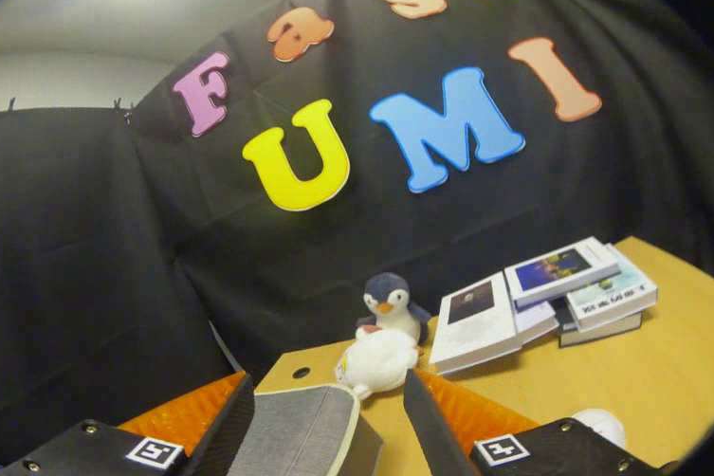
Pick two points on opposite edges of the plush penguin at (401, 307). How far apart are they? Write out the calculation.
True size ≈ 13.9 cm
Opposite edges: (365, 303), (426, 311)
Size in the image = √((426 − 365)² + (311 − 303)²) = 62 px
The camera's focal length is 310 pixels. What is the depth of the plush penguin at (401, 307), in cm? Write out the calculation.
Depth = focal length × true size ÷ size in the image = 310 × 13.9 ÷ 62 = 69.5 cm
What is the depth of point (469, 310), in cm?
59.9
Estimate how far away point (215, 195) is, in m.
1.026
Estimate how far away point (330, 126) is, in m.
0.818
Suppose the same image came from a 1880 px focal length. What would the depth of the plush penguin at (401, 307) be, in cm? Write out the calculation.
Depth = focal length × true size ÷ size in the image = 1880 × 13.9 ÷ 62 = 421.5 cm
